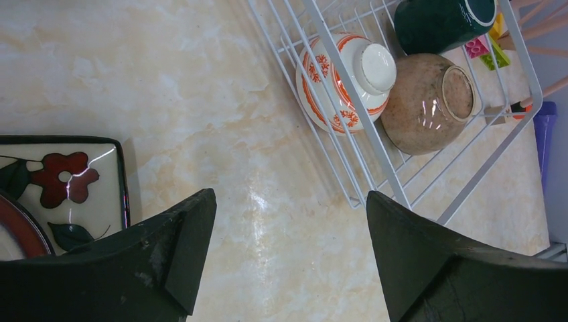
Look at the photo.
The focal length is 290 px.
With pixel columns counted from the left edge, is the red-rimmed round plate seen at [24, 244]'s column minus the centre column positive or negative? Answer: Negative.
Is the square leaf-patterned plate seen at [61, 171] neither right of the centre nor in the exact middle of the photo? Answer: Yes.
